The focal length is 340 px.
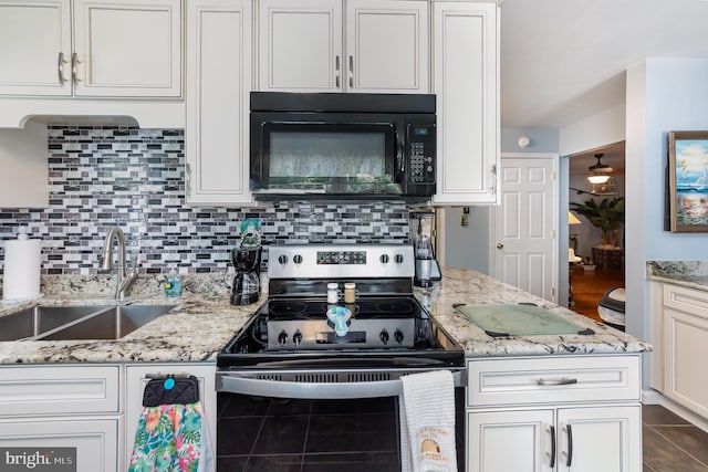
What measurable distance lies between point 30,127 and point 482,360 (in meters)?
2.12

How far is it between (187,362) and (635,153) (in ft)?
10.4

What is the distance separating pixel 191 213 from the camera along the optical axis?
1.73 metres

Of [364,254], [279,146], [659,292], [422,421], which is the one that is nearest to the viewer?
[422,421]

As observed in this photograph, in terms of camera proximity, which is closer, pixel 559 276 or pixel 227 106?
pixel 227 106

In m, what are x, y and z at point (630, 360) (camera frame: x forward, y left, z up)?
(1.03, -0.83, -0.38)

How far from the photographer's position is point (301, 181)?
1.38 metres

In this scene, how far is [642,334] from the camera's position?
2.45m

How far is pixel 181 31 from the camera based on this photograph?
1443 mm

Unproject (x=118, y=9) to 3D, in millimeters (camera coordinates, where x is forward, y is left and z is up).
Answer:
(1418, 974, 940)

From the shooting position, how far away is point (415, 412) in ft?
3.01

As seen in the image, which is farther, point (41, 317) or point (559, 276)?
point (559, 276)

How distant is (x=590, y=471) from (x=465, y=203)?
3.36ft

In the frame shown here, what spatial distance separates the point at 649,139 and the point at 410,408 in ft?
9.00

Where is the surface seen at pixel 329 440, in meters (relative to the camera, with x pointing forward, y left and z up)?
(0.95, 0.07, -0.57)

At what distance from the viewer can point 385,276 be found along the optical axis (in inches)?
65.7

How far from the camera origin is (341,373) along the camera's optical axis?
955 millimetres

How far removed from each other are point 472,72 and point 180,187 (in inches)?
58.7

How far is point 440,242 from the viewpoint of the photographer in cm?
417

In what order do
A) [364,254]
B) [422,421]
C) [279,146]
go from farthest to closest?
[364,254] > [279,146] > [422,421]

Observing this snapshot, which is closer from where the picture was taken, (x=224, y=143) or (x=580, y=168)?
(x=224, y=143)

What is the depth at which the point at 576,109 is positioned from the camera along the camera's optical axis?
355 cm

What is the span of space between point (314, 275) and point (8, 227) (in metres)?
1.49
